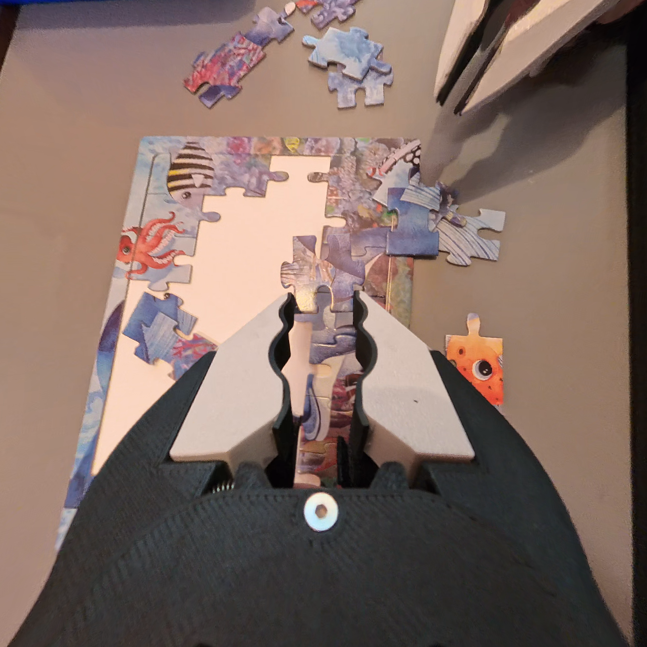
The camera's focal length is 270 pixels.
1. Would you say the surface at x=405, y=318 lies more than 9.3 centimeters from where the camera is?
yes
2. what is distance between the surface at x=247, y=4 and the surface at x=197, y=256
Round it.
Best guess: 22 centimeters.
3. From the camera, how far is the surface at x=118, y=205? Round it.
The camera is 21 centimeters from the surface at x=118, y=205.
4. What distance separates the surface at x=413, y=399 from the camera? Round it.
About 8 centimeters.
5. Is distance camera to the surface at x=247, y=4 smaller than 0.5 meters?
yes
